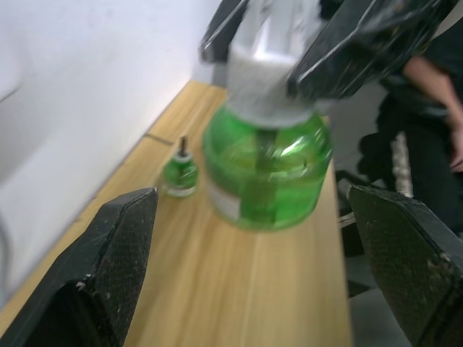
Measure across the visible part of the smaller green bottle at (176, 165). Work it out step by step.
Real size ≈ 4.0 cm
Edge pixels: (165, 163), (198, 169)
Size in pixels = sqrt((198 - 165)^2 + (169 - 163)^2) = 34 px
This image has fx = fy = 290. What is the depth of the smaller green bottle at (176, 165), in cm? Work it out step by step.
Depth = focal length * real size / size in pixels = 290 * 4.0 / 34 = 34.1 cm
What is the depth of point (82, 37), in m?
0.229
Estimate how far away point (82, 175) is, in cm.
28.2
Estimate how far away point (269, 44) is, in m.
0.078
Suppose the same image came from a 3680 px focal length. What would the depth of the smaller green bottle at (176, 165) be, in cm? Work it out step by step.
Depth = focal length * real size / size in pixels = 3680 * 4.0 / 34 = 432.9 cm
